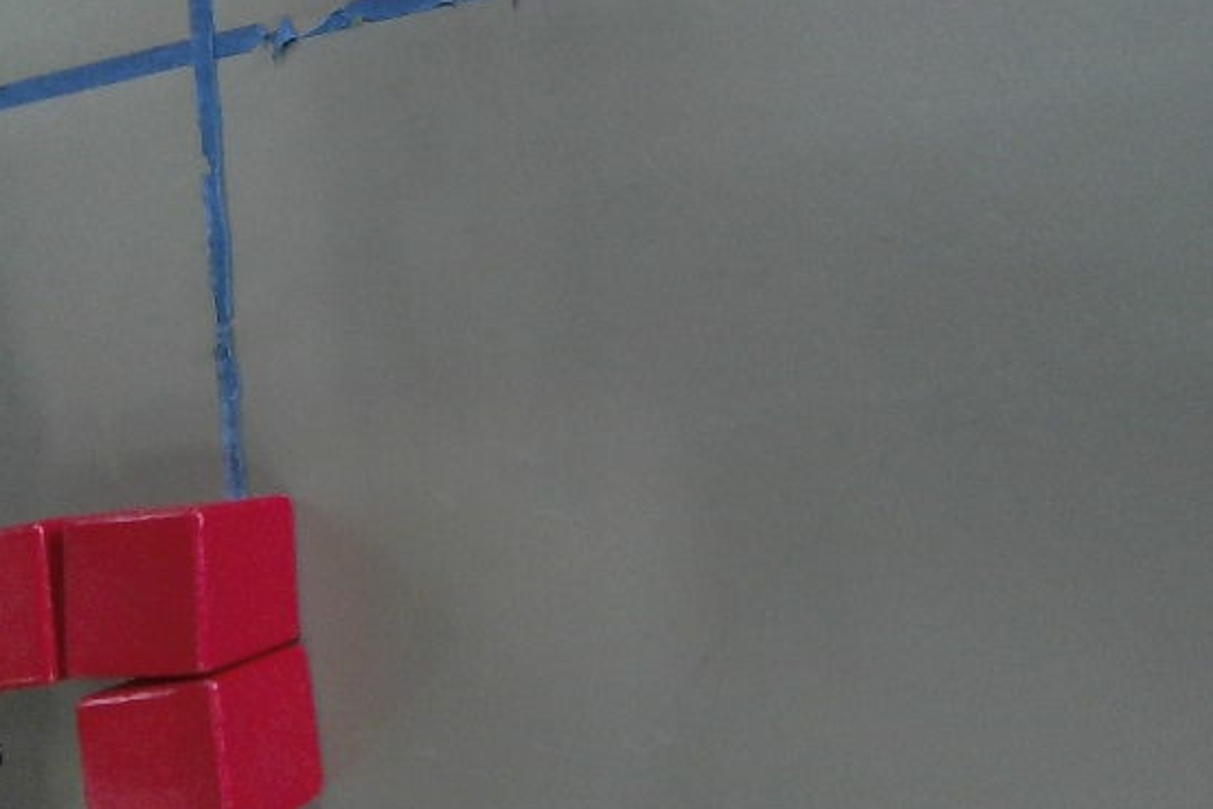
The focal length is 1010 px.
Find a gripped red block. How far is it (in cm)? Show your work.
Position in the image: (9, 566)
Opposite edges: (10, 527), (10, 687)
Size in the image = 687 - 527 = 160 px
Real size: about 4.9 cm
Depth = focal length * real size / size in the image = 1010 * 4.9 / 160 = 30.9 cm
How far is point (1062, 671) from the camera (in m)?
0.296
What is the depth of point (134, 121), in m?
0.385
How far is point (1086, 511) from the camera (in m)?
0.298
